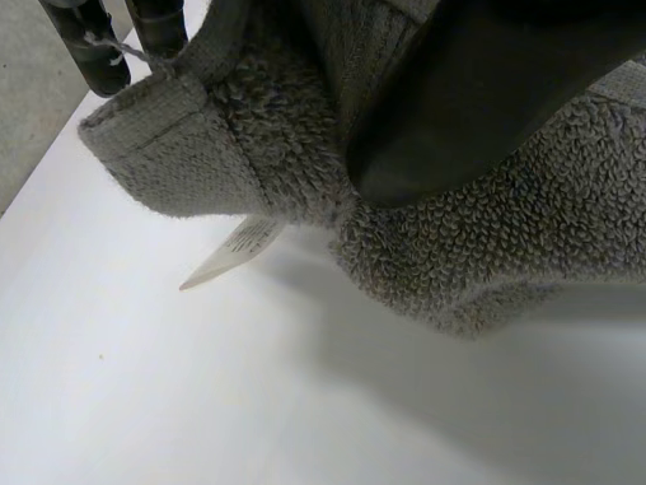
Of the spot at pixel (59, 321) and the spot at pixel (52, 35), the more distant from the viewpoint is the spot at pixel (52, 35).
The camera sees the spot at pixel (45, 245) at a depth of 51.9 cm.
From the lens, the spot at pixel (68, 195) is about 53.6 cm away.
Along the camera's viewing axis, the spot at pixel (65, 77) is 60.0 cm out.
